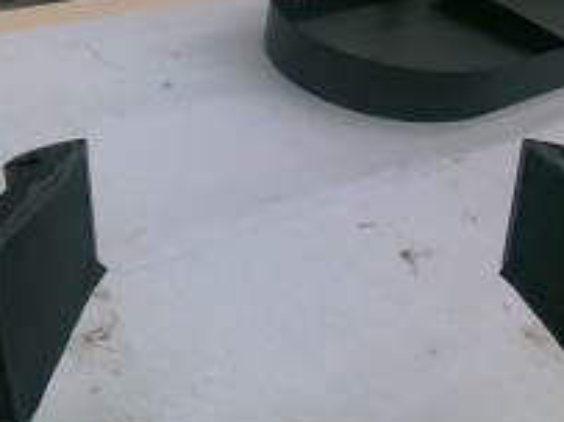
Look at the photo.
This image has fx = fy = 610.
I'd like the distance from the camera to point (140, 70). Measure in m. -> approximately 0.322 m
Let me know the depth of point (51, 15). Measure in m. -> approximately 0.361 m
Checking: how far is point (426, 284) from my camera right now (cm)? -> approximately 22.8 cm
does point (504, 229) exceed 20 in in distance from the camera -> nope
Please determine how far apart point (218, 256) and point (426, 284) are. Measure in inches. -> approximately 3.1 in
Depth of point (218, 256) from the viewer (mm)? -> approximately 226 mm
